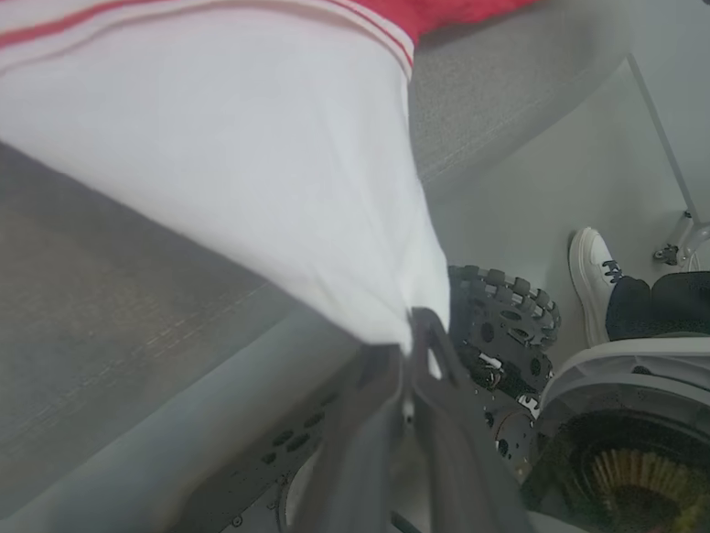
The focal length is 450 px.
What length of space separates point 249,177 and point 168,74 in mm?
45

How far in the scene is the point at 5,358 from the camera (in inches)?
5.78

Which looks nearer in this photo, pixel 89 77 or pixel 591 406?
pixel 89 77

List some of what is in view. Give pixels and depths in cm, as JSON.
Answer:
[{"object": "white sleeve", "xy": [215, 150], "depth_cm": 14.7}]

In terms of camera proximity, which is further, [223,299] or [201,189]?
[223,299]

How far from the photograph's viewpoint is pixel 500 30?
0.306 metres

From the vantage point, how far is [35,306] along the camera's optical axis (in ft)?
0.491

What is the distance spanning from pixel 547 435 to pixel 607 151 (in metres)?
0.958

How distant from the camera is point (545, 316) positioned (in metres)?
0.523

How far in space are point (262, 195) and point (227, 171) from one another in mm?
14

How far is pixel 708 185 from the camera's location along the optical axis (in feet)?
3.512

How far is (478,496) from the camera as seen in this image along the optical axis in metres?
0.060

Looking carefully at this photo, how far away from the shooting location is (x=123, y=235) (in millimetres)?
168

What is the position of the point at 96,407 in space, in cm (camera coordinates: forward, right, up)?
(17.0, -9.2, -5.1)

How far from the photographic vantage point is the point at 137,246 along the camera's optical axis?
17.1 cm

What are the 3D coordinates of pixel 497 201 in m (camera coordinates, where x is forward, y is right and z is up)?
(0.777, 0.252, 0.115)

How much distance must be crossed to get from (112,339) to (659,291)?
883 millimetres
